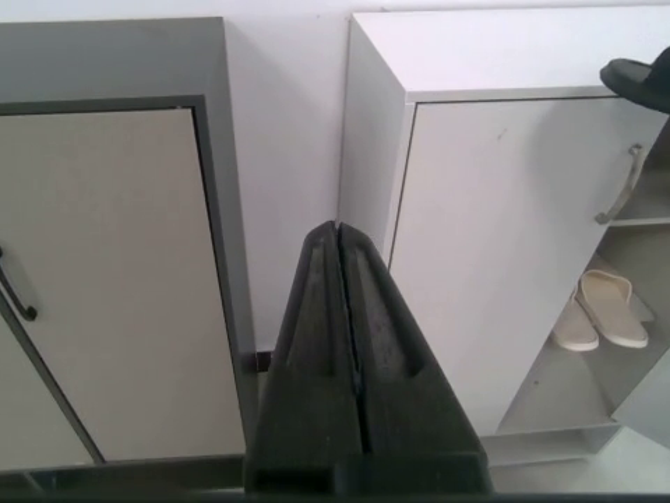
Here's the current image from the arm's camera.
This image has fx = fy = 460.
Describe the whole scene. Two cabinets stand against a white wall, a grey-framed one with pale doors on the left and a white one on the right. The right cabinet is partly open, with a pair of light slippers on a shelf inside and a dark object on top. Black gripper fingers, closed together, reach up from the bottom of the view.
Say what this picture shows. A dark gripper points toward the gap between a grey-framed cabinet and a white cabinet that has pale slippers on a shelf inside.
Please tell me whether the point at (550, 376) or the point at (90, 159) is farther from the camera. point at (550, 376)
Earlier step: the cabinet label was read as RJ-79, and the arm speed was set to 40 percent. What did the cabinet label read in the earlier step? RJ-79
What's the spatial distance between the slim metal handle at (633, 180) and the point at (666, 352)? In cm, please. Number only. 39.2
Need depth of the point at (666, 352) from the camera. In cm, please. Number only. 71.8
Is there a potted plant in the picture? No, there isn't.
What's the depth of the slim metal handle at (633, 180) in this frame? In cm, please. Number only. 46.5
